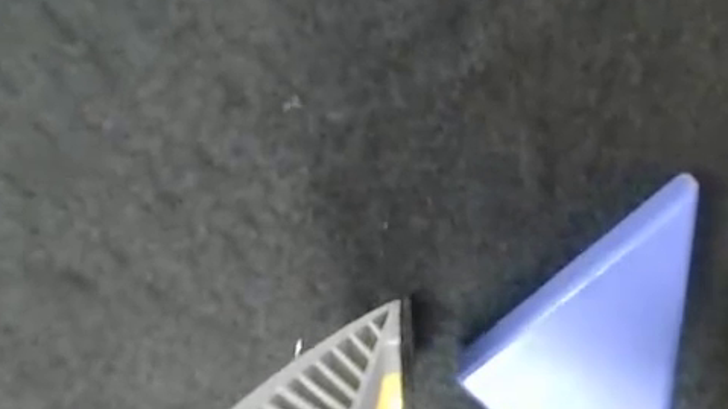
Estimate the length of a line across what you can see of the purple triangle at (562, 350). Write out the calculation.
Physical span ≈ 3.4 cm
Opposite edges: (476, 339), (675, 365)
Span in the image = √((675 - 476)² + (365 - 339)²) = 201 px
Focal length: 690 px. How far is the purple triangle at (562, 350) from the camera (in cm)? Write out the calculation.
Distance = focal length × physical span / span in the image = 690 × 3.4 / 201 = 11.7 cm
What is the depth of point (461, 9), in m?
0.102
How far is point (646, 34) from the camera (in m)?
0.102
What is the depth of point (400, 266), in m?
0.116
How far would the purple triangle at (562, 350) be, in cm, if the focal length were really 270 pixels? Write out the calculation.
Distance = focal length × physical span / span in the image = 270 × 3.4 / 201 = 4.6 cm
